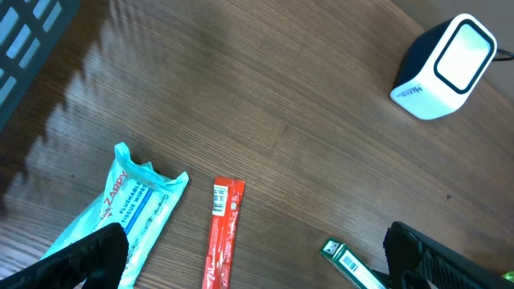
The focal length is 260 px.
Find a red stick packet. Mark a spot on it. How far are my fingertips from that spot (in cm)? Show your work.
Where the fingertips would meet: pixel (255, 237), depth ≈ 9.5 cm
Red stick packet: pixel (229, 188), depth ≈ 29.6 cm
Forward = object depth - fingertip depth = 29.6 - 9.5 = 20.1 cm
Right of the fingertips ≈ -3.1 cm
Down from the fingertips ≈ 1.5 cm
Distance = √(forward² + right² + down²) = √(20.1² + (-3.1)² + 1.5²) = 20.4 cm
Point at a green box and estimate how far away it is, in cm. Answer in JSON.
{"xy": [336, 252], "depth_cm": 32.3}
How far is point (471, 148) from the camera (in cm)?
45.5
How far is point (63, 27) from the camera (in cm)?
25.5
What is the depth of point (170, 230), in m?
0.279
